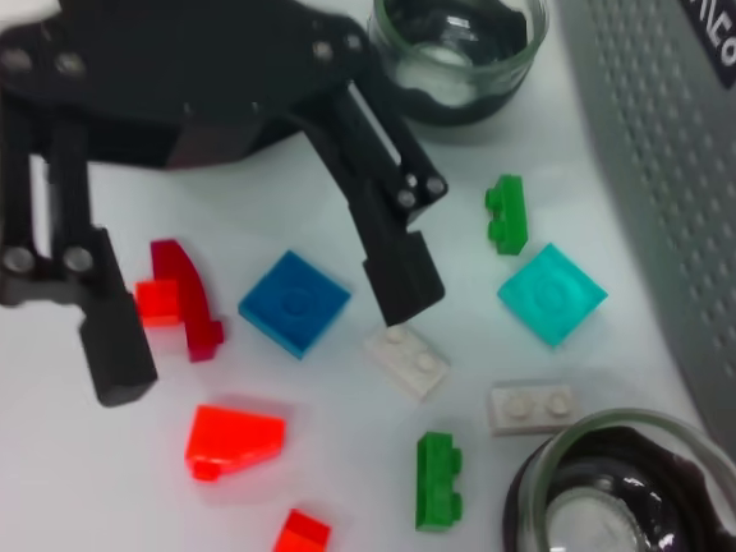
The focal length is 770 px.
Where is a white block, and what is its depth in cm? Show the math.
Pixel: (405, 360)
Edge pixels: (377, 330), (436, 385)
Span in pixels = √((436 - 377)² + (385 - 330)²) = 81 px
Real span ≈ 3.1 cm
Depth = focal length × real span / span in pixels = 770 × 3.1 / 81 = 29.5 cm
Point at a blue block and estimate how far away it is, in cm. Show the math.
Pixel: (294, 302)
Edge pixels: (268, 335), (319, 269)
Span in pixels = √((319 - 268)² + (335 - 269)²) = 83 px
Real span ≈ 3.4 cm
Depth = focal length × real span / span in pixels = 770 × 3.4 / 83 = 31.5 cm
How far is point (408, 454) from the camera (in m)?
0.29
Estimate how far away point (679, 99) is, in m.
0.29
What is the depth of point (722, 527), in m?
0.24
